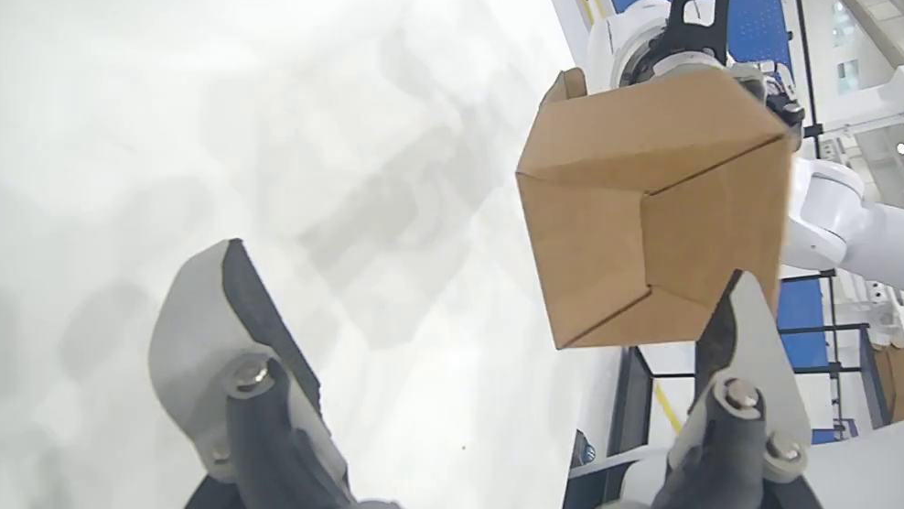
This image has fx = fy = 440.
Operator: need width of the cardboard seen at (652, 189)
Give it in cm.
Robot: About 8.1 cm, judging by the image.
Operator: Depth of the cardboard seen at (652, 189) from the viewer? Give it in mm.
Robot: Roughly 140 mm.
